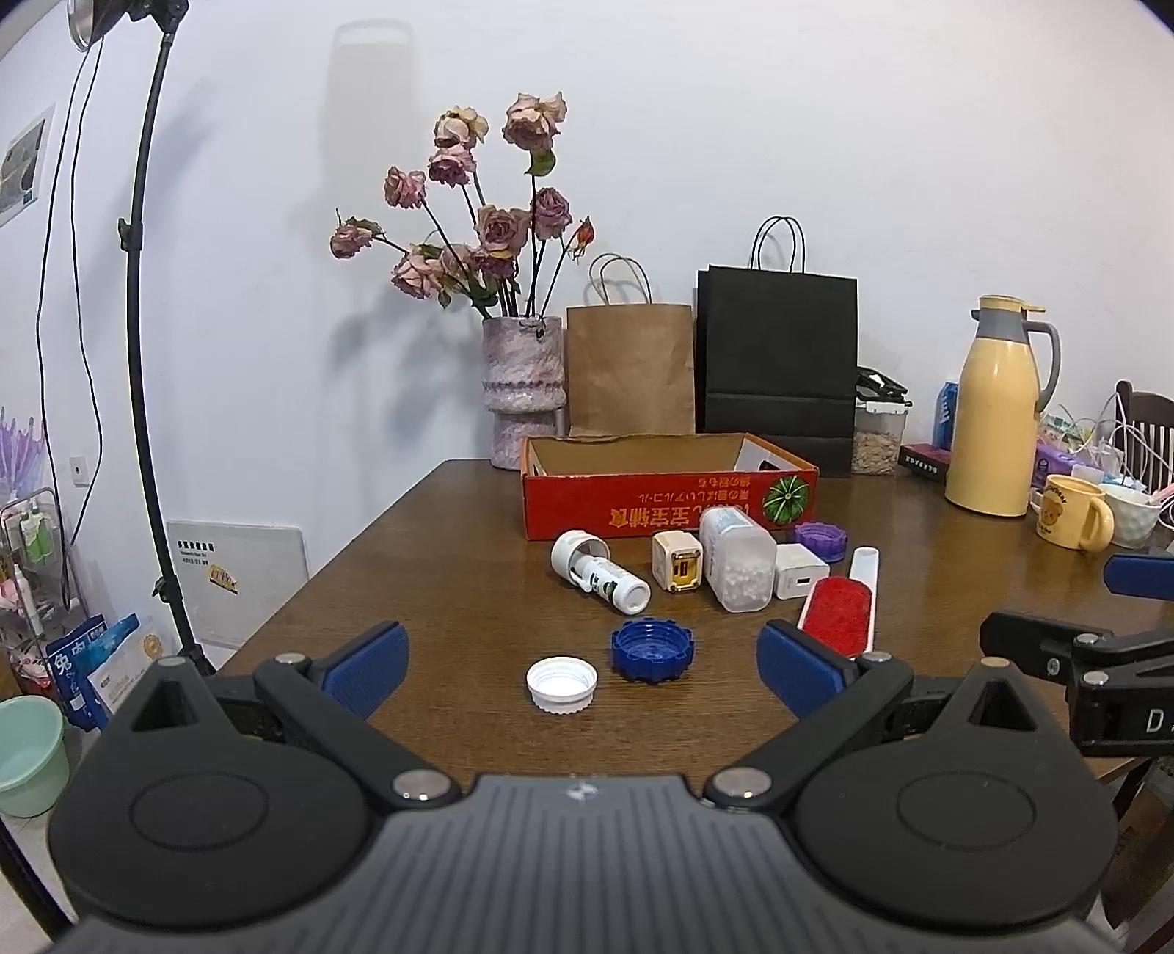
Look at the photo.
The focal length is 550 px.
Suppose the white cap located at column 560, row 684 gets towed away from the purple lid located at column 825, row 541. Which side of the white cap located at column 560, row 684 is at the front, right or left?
left
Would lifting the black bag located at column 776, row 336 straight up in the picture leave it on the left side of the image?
no
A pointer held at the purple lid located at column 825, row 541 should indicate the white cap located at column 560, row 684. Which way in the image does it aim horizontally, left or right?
left
